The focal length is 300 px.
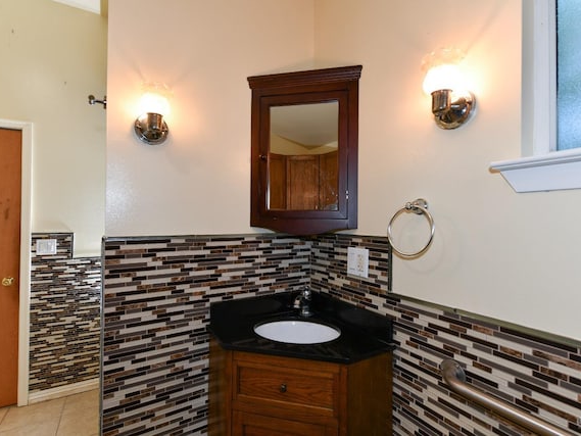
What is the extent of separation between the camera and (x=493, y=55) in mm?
900

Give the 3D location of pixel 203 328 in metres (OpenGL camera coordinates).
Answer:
(-0.41, -0.53, -1.43)

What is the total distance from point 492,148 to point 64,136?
8.42ft

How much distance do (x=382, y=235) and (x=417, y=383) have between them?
568mm

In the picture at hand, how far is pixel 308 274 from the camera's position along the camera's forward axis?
1726 millimetres

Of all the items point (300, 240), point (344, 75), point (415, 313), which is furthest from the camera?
point (300, 240)

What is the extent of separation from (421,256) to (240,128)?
1035 mm

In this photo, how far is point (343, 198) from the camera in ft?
4.56

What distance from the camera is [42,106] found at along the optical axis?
6.80 feet

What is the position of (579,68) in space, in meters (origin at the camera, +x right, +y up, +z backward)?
(0.72, 0.37, -0.76)

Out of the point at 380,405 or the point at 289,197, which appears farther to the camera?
the point at 289,197

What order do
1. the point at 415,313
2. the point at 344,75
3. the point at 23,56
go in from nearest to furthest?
the point at 415,313 → the point at 344,75 → the point at 23,56

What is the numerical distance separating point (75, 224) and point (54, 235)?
0.46ft

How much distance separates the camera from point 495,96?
89 cm

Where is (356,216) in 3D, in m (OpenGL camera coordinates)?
(0.30, 0.00, -1.38)

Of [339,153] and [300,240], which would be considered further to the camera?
[300,240]

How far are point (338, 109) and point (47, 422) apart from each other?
2586mm

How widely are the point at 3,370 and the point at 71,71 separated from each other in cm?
212

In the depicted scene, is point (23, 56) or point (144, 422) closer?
point (144, 422)

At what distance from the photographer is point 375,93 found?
4.30 ft

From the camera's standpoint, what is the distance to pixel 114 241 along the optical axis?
1.26m

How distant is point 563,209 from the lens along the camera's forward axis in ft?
2.45

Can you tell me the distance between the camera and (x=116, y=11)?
1.28m
